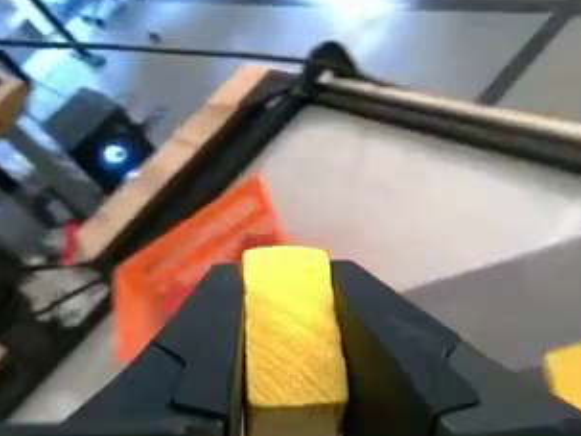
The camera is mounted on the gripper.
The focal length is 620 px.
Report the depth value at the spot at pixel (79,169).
Its depth is about 1.98 m.
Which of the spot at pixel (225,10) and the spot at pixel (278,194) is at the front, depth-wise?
The spot at pixel (278,194).
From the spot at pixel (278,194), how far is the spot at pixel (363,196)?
It comes to 0.10 m.
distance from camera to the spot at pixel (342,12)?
It's about 2.76 m away.
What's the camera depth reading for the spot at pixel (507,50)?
About 1.97 m.
